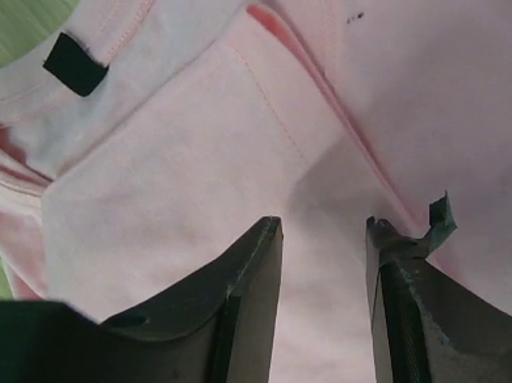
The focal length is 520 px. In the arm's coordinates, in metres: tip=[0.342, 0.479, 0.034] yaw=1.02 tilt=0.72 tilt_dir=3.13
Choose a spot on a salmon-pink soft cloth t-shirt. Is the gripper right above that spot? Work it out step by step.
Salmon-pink soft cloth t-shirt: pixel (343, 37)
Spot straight below the gripper: (337, 213)
Error right in the picture ≈ 0.002 m
Error up in the picture ≈ 0.053 m
Picture right, in the arm's axes = (cos(yaw), sin(yaw)) = (cos(1.02), sin(1.02)) = (0.523, 0.852)
Picture up, in the arm's axes = (-sin(yaw), cos(yaw)) = (-0.852, 0.523)
Move = error right × picture right + error up × picture up = 0.002 × (0.523, 0.852) + 0.053 × (-0.852, 0.523) = (-0.044, 0.029) m
New position = tip + move = (0.342, 0.479) + (-0.044, 0.029) = (0.298, 0.508) m
Length of the move = √((-0.044)² + 0.029²) = 0.053 m
Lined up (within 0.02 m)? 0.053 ≥ 0.02, so no
